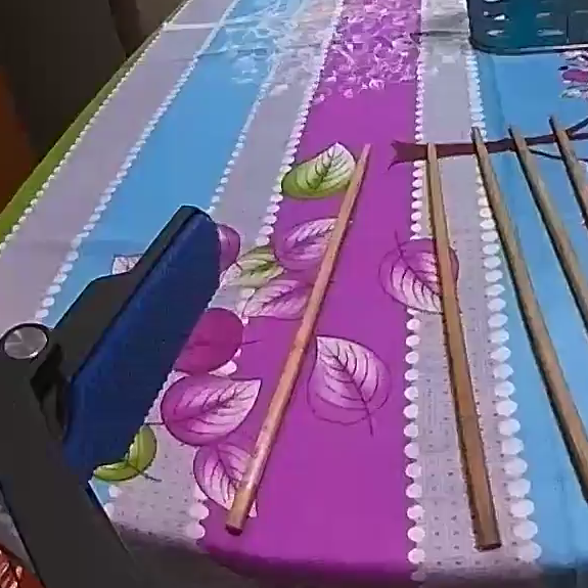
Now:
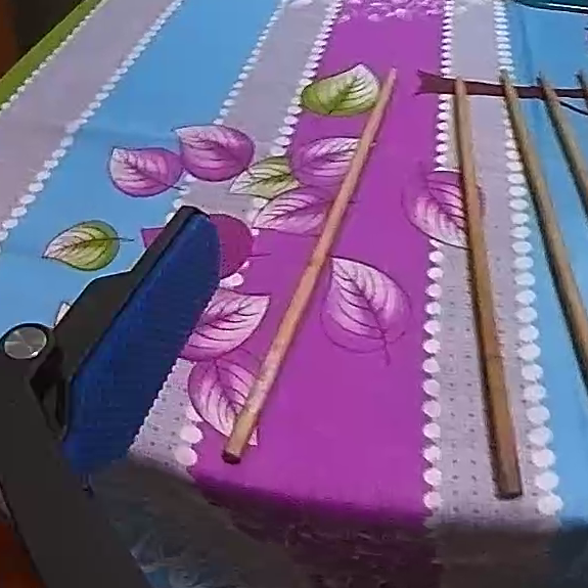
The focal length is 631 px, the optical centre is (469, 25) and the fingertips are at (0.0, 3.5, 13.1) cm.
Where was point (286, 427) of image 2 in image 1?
[280, 499]
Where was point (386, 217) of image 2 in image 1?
[364, 292]
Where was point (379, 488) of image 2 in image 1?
[368, 548]
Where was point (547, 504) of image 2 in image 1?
[527, 552]
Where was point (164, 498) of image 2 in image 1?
[205, 581]
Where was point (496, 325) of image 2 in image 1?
[472, 385]
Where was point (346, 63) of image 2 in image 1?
[322, 144]
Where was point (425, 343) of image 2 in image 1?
[406, 409]
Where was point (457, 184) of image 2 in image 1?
[431, 250]
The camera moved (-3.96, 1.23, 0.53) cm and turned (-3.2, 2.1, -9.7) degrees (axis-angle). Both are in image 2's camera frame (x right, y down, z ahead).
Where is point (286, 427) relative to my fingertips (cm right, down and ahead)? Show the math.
Match in image 1: (280, 499)
Lens distortion: too large to triangulate
Depth by eye ≈ 17.1 cm
Right of the camera ≈ -6.1 cm
Down from the camera ≈ 13.3 cm
From the fingertips = (right, down, depth) − fingertips = (-6.1, 13.3, 17.1) − (0.0, 3.5, 13.1) = (-6.1, 9.8, 4.0) cm
Between the fingers? no
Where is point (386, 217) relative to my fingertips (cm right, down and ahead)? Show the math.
Match in image 1: (364, 292)
Lens distortion: too large to triangulate
Depth by eye ≈ 26.6 cm
Right of the camera ≈ -3.7 cm
Down from the camera ≈ 8.4 cm
From the fingertips = (right, down, depth) − fingertips = (-3.7, 8.4, 26.6) − (0.0, 3.5, 13.1) = (-3.7, 4.9, 13.5) cm
Between the fingers? no
